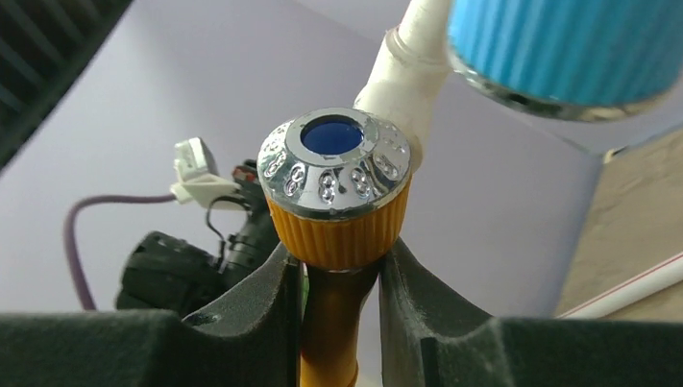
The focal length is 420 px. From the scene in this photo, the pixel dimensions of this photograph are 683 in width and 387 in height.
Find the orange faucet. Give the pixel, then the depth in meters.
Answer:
[334, 212], 0.090 meters

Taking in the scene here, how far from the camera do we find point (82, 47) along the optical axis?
7.453 ft

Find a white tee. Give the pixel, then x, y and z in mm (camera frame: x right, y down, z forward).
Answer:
(405, 75), at (27, -50, 175)

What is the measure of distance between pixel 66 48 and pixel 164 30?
6.141 feet

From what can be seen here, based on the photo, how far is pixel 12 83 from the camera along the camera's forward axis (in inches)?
79.17

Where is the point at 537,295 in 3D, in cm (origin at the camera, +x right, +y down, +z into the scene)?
(33.1, 17.2, 69.4)

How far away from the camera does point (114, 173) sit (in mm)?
685

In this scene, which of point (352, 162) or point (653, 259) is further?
point (653, 259)

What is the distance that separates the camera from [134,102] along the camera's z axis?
721mm

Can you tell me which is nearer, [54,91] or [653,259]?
[653,259]

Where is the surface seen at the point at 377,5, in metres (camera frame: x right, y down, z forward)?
(0.061, -0.321, 0.711)

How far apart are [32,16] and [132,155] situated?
186.8 centimetres

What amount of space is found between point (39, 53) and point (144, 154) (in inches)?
75.32

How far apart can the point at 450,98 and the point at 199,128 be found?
45.6cm

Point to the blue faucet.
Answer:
[576, 28]

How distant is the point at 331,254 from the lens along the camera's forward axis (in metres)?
0.100

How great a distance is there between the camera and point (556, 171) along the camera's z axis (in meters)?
0.761

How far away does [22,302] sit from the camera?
0.619m

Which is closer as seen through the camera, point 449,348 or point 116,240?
point 449,348

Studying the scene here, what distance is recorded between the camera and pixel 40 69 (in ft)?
6.926
